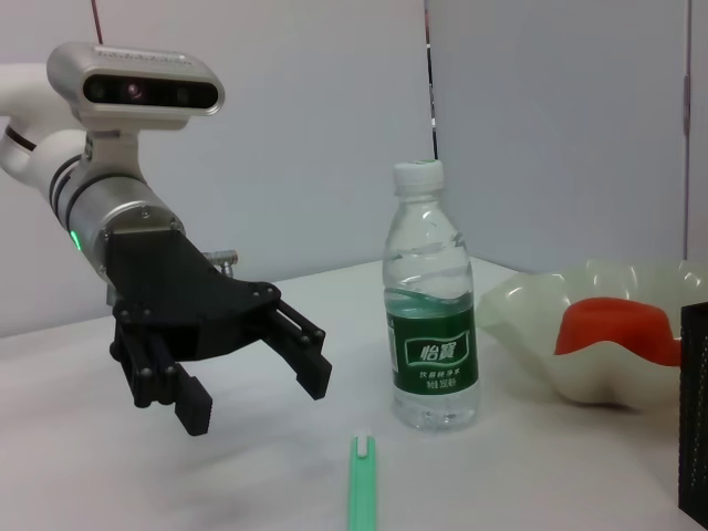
nearer of the spot at (601, 230) and the spot at (56, 480): the spot at (56, 480)
point-to-point distance the spot at (607, 116)–the spot at (612, 372): 12 inches
camera depth of the spot at (677, 480): 15 inches
the spot at (612, 372) compared to the spot at (607, 116), nearer: the spot at (612, 372)
the orange located at (614, 325) range from camera: 17 inches
the spot at (420, 95) depth estimate: 35 inches
